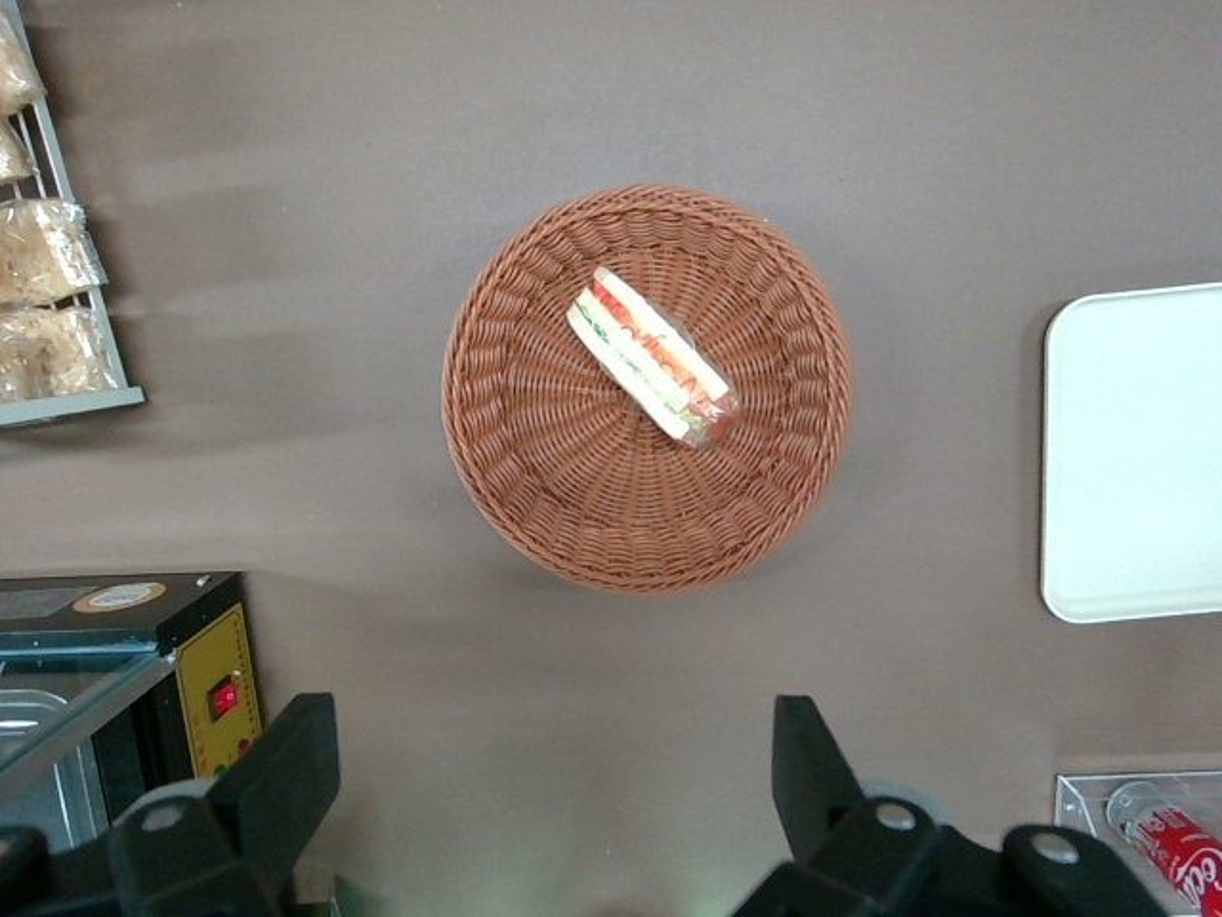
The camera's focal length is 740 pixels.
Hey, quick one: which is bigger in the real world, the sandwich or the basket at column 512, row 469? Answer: basket
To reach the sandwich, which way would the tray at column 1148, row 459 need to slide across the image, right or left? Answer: left
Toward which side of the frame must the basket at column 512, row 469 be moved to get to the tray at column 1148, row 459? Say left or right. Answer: right
